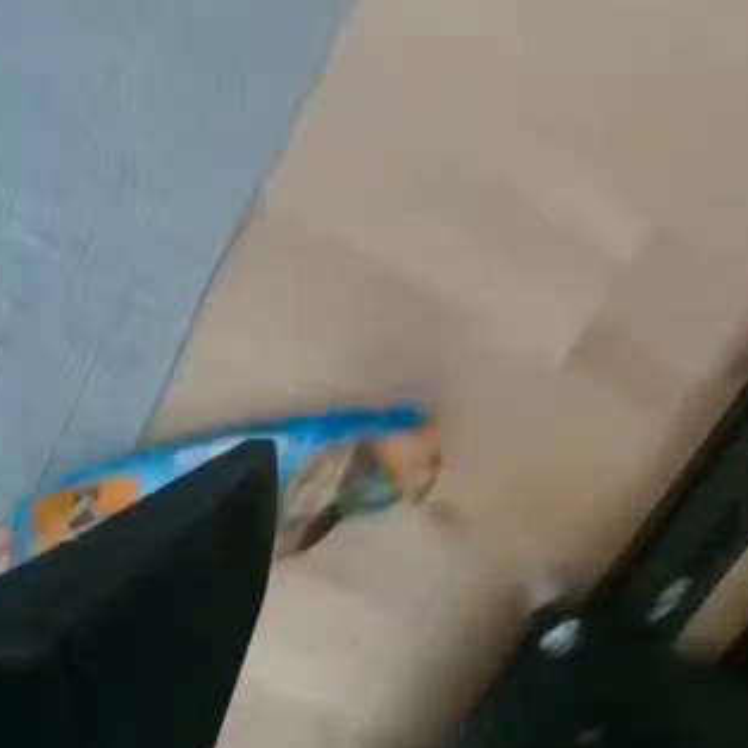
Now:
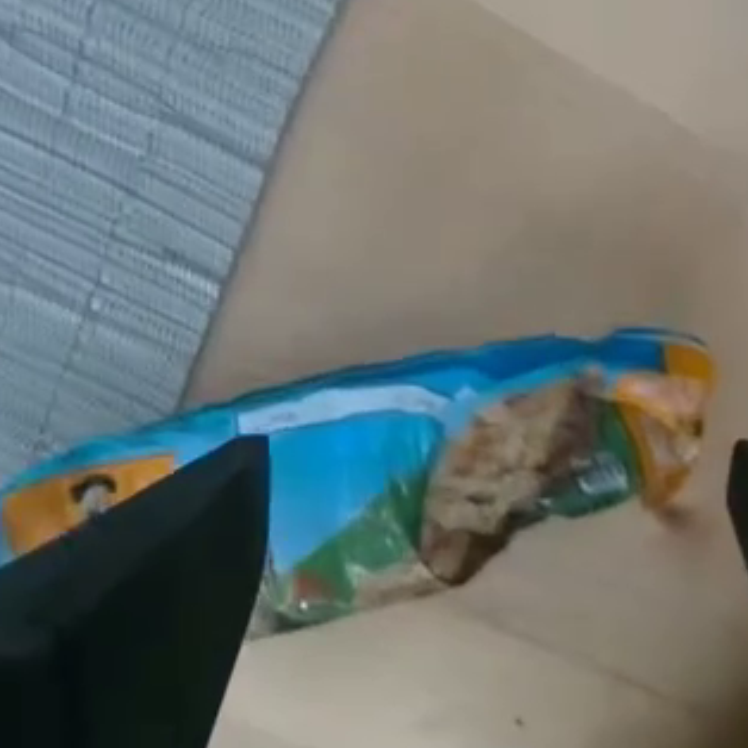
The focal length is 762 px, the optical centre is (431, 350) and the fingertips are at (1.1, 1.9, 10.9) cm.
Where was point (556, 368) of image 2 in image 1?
[354, 427]
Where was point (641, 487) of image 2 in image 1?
[401, 494]
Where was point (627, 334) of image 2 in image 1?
[398, 408]
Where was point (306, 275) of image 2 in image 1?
[217, 372]
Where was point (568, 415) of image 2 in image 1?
[359, 454]
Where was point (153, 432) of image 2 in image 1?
[122, 463]
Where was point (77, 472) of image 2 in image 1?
[77, 487]
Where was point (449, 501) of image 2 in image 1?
[294, 501]
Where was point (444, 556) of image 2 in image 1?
[292, 533]
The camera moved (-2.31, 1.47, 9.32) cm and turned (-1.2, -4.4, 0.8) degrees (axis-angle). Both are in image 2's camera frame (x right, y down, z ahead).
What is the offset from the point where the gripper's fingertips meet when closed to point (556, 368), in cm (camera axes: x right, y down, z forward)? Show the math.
Match in image 1: (354, 427)
Lens distortion: small
Without the rotation = (354, 427) rotated by (1.2, 4.4, -0.8) degrees = (414, 411)
Disparity in x = 414 - 556 = -142 px
Pixels from centre = 414 - 431 = -17 px
Depth = (focal length * move right - pixels from centre * move ahead) / disparity = (762 * (-2.31) - (-17) * 9.32) / (-142) = (-1760.22 - (-158.44)) / (-142) = -1601.78 / (-142) = 11.3 cm
Right of the camera = (x - centre x) * depth / focal length = (556 - 431) * 11.3 / 762 = 1.9 cm
Down from the camera = (y - centre y) * depth / focal length = (368 - 350) * 11.3 / 762 = 0.3 cm
From the fingertips = (right, down, depth) - fingertips = (1.9, 0.3, 11.3) - (1.1, 1.9, 10.9) = (0.8, -1.6, 0.4) cm
Between the fingers? maybe
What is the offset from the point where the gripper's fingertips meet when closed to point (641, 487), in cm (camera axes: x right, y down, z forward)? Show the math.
Match in image 1: (401, 494)
Lens distortion: small
Without the rotation = (401, 494) rotated by (1.2, 4.4, -0.8) degrees = (461, 478)
Disparity in x = 461 - 641 = -180 px
Pixels from centre = 461 - 431 = 30 px
Depth = (focal length * move right - pixels from centre * move ahead) / disparity = (762 * (-2.31) - 30 * 9.32) / (-180) = (-1760.22 - 279.6) / (-180) = -2039.82 / (-180) = 11.3 cm
Right of the camera = (x - centre x) * depth / focal length = (641 - 431) * 11.3 / 762 = 3.1 cm
Down from the camera = (y - centre y) * depth / focal length = (487 - 350) * 11.3 / 762 = 2.0 cm
From the fingertips = (right, down, depth) - fingertips = (3.1, 2.0, 11.3) - (1.1, 1.9, 10.9) = (2.0, 0.1, 0.4) cm
Between the fingers? maybe
